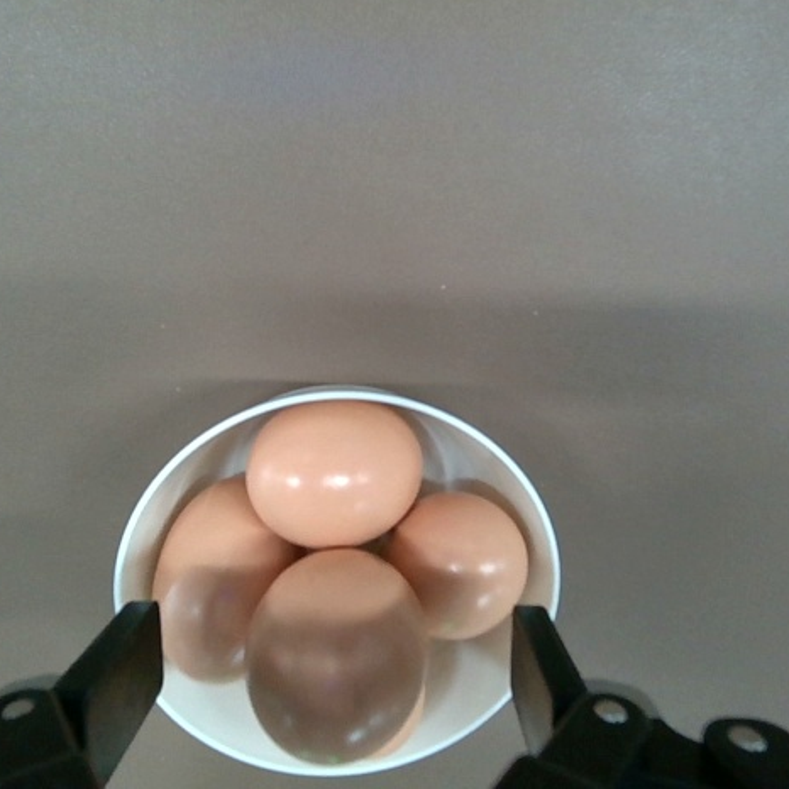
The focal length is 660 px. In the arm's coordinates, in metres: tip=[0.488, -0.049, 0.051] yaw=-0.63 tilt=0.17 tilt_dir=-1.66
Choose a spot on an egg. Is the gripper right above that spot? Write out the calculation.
Egg: at (334, 471)
Going straight down, the gripper lands at: (341, 623)
Error right in the image ≈ 0.000 m
Error up in the image ≈ 0.037 m
Image right, in the arm's axes = (cos(yaw), sin(yaw)) = (cos(-0.63), sin(-0.63)) = (0.808, -0.589)
Image up, in the arm's axes = (-sin(yaw), cos(yaw)) = (0.589, 0.808)
Move = error right × image right + error up × image up = 0.000 × (0.808, -0.589) + 0.037 × (0.589, 0.808) = (0.022, 0.030) m
Goal = tip + move = (0.488, -0.049) + (0.022, 0.030) = (0.510, -0.019) m
Length of the move = √(0.022² + 0.030²) = 0.037 m
Lined up (within 0.02 m)? 0.037 ≥ 0.02, so no
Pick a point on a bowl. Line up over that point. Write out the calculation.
Bowl: at (461, 457)
Going straight down, the gripper lands at: (341, 623)
Error right in the image ≈ 0.037 m
Error up in the image ≈ 0.029 m
Image right, in the arm's axes = (cos(yaw), sin(yaw)) = (cos(-0.63), sin(-0.63)) = (0.808, -0.589)
Image up, in the arm's axes = (-sin(yaw), cos(yaw)) = (0.589, 0.808)
Move = error right × image right + error up × image up = 0.037 × (0.808, -0.589) + 0.029 × (0.589, 0.808) = (0.047, 0.002) m
Goal = tip + move = (0.488, -0.049) + (0.047, 0.002) = (0.535, -0.047) m
Length of the move = √(0.047² + 0.002²) = 0.047 m
Lined up before the move (within 0.02 m)? 0.047 ≥ 0.02, so no
